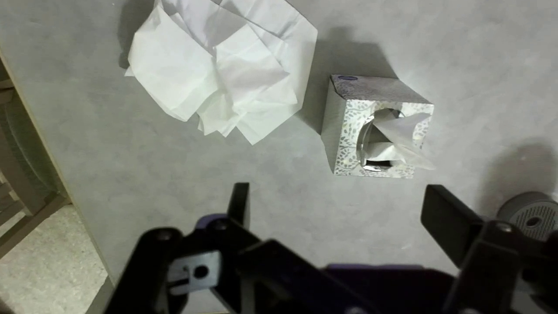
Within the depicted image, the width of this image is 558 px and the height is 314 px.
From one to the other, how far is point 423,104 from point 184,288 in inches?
15.09

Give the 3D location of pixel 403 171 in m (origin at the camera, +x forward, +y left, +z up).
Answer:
(0.458, -0.177, -0.019)

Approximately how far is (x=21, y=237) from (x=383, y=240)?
962 millimetres

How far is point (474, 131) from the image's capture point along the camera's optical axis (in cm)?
57.0

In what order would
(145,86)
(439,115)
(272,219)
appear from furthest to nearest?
1. (272,219)
2. (439,115)
3. (145,86)

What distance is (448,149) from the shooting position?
0.589m

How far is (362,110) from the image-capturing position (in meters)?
0.412

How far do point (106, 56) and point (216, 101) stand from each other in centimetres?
18.8

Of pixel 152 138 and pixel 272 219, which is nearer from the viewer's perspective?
pixel 152 138

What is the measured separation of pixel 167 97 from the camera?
0.486m

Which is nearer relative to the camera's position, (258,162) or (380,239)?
(258,162)

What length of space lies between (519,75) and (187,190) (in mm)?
615

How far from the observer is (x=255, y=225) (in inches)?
26.49

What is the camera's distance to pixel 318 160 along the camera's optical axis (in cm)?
59.9

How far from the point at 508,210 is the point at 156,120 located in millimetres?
696

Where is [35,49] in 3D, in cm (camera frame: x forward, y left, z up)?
(50.3, 38.4, 17.2)

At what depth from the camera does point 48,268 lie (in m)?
1.862

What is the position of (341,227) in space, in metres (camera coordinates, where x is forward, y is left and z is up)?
(0.677, -0.130, -0.146)

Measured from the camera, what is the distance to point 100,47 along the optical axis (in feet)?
1.642

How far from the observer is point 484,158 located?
0.597m

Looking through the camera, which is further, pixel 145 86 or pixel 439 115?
pixel 439 115

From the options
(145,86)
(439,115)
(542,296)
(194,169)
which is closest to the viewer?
(542,296)

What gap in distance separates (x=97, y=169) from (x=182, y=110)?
242 millimetres
